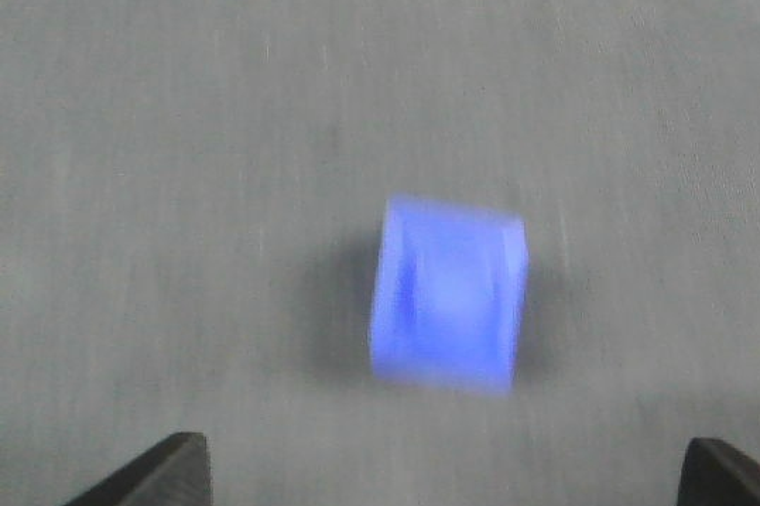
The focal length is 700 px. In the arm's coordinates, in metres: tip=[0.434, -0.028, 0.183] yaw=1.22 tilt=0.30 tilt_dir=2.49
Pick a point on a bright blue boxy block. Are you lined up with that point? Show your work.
Bright blue boxy block: at (454, 260)
Spot straight below the gripper: (415, 378)
Gap right in the picture ≈ 0.011 m
Gap up in the picture ≈ 0.037 m
Picture right, in the arm's axes = (cos(yaw), sin(yaw)) = (cos(1.22), sin(1.22)) = (0.344, 0.939)
Picture up, in the arm's axes = (-sin(yaw), cos(yaw)) = (-0.939, 0.344)
Move = gap right × picture right + gap up × picture up = 0.011 × (0.344, 0.939) + 0.037 × (-0.939, 0.344) = (-0.031, 0.023) m
Target = tip + move = (0.434, -0.028) + (-0.031, 0.023) = (0.403, -0.005) m
Length of the move = √((-0.031)² + 0.023²) = 0.039 m
Lined up (within 0.02 m)? 0.039 ≥ 0.02, so no
